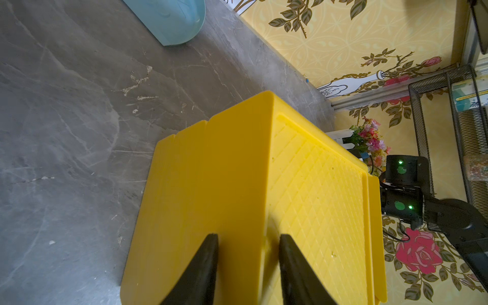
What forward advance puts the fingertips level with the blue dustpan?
283 mm

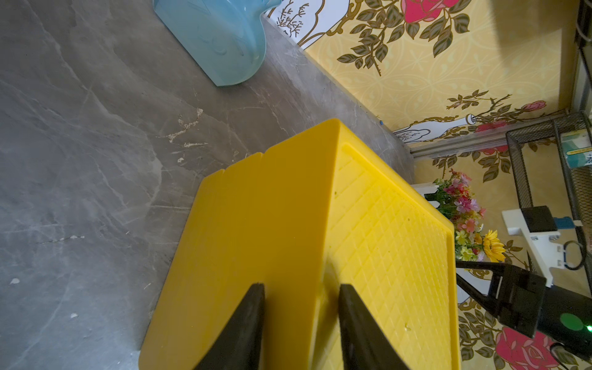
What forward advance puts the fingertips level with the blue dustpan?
299 mm

